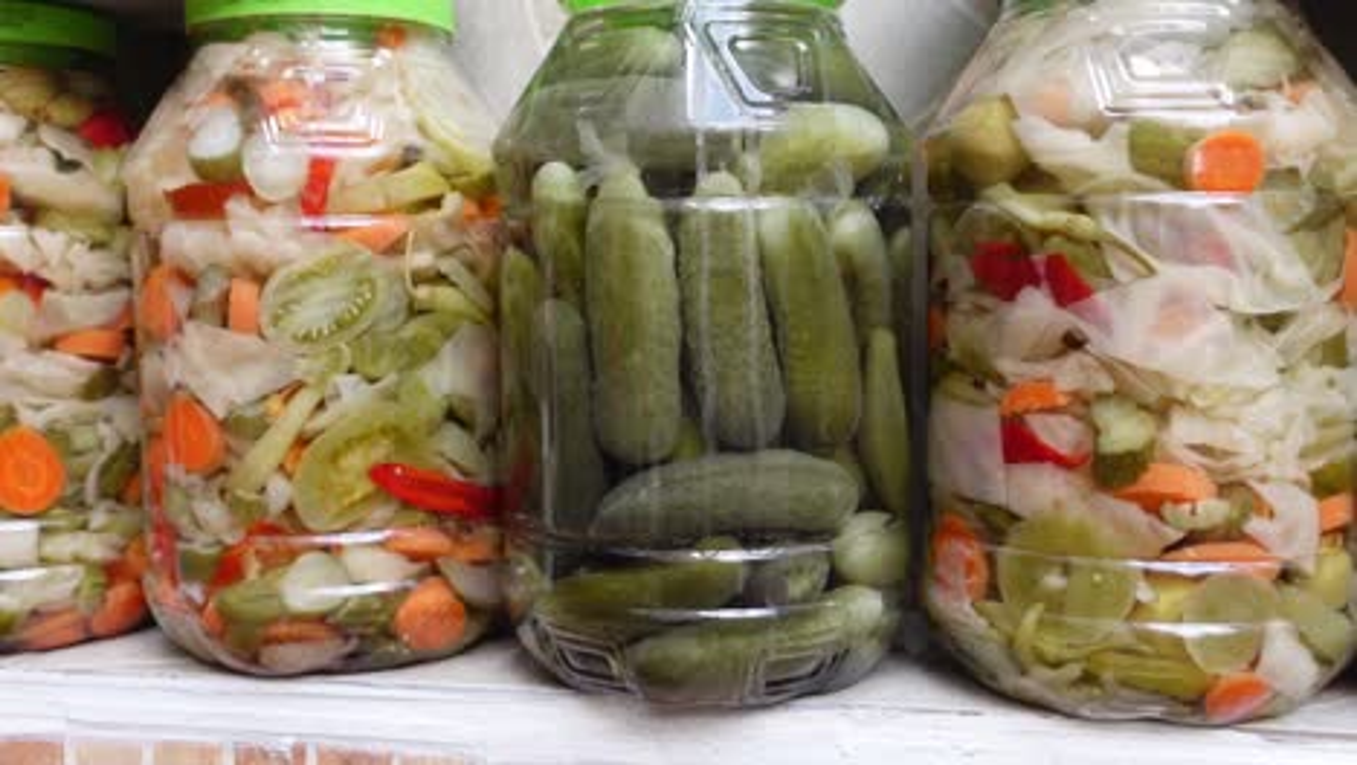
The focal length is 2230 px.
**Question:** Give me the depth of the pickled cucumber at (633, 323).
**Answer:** The camera is 0.771 meters from the pickled cucumber at (633, 323).

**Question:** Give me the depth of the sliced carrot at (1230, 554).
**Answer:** The camera is 0.755 meters from the sliced carrot at (1230, 554).

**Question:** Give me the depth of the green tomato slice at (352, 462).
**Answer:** The camera is 0.830 meters from the green tomato slice at (352, 462).

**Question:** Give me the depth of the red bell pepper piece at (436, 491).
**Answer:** The camera is 0.847 meters from the red bell pepper piece at (436, 491).

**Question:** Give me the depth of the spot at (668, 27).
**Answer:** The camera is 0.802 meters from the spot at (668, 27).

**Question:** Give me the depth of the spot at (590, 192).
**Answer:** The camera is 0.790 meters from the spot at (590, 192).

